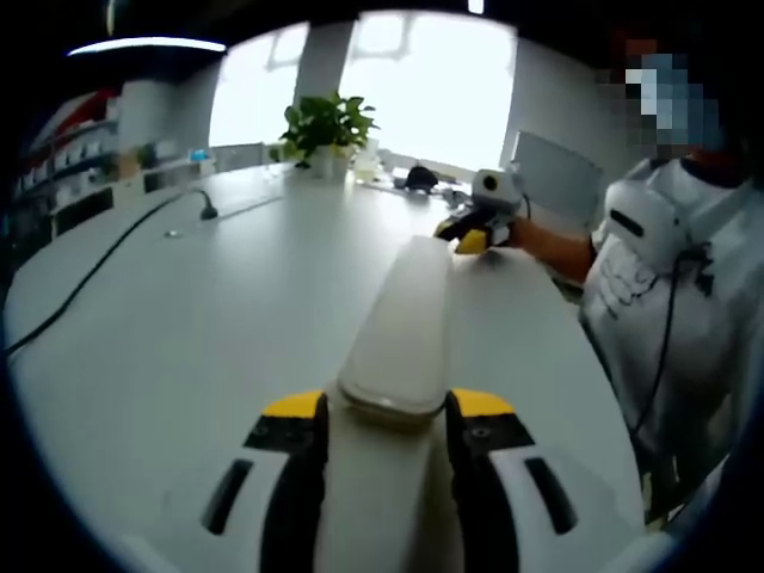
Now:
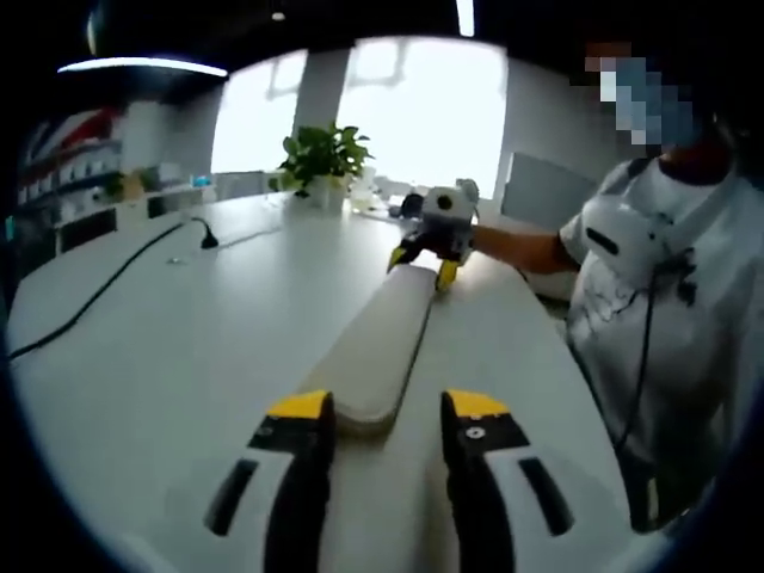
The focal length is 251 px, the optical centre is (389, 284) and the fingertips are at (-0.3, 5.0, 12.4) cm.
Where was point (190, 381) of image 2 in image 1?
[187, 368]
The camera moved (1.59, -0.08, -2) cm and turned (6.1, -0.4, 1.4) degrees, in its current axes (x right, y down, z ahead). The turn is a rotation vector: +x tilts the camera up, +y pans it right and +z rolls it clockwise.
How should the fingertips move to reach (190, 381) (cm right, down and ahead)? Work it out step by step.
In image 1: (187, 368)
Lens distortion: too large to triangulate
Depth by eye ≈ 13.3 cm
Right of the camera ≈ -15.0 cm
Down from the camera ≈ 7.3 cm
Offset = (right, down, depth) - fingertips = (-15.0, 7.3, 13.3) - (-0.3, 5.0, 12.4) = (-14.7, 2.3, 0.9) cm
Between the fingers? no
